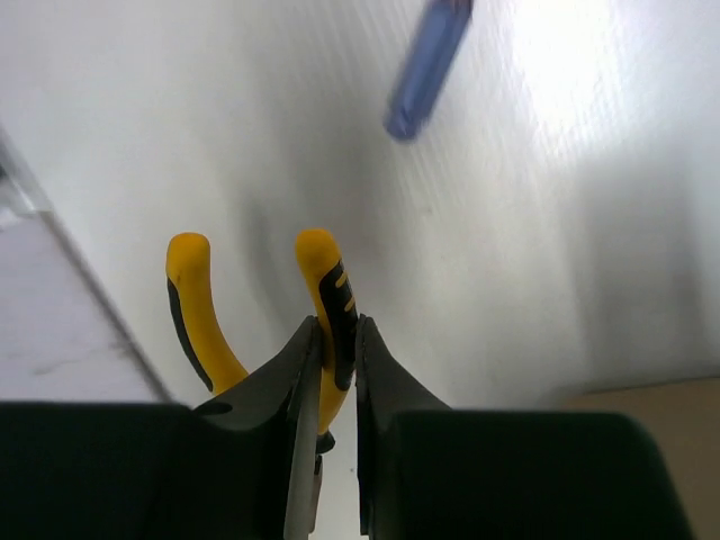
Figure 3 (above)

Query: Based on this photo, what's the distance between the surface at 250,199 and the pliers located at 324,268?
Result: 12.4 centimeters
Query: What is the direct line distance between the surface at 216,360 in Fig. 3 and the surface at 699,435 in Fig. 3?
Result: 20.0 centimeters
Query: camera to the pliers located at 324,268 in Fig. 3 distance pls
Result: 12.2 centimeters
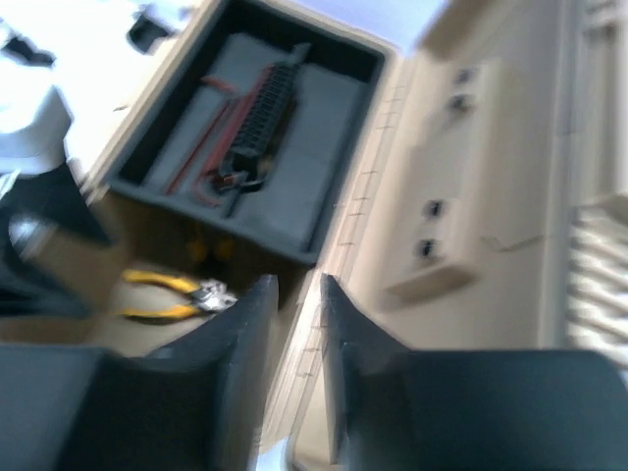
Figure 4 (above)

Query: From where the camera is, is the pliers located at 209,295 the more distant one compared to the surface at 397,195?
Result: Yes
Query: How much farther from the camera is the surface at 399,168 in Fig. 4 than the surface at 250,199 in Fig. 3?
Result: 13.9 centimeters
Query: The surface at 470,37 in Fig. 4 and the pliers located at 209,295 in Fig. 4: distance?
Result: 39.2 centimeters
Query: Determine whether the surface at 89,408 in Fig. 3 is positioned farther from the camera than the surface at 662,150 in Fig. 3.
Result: No
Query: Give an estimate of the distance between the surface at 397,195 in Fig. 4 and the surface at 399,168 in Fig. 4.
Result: 3.0 centimeters
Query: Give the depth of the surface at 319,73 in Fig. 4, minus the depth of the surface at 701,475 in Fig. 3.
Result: 30.2 centimeters
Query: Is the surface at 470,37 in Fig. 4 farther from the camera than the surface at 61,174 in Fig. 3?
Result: Yes
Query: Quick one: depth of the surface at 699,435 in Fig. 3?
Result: 18.6 centimeters
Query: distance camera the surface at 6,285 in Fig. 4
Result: 20.6 centimeters
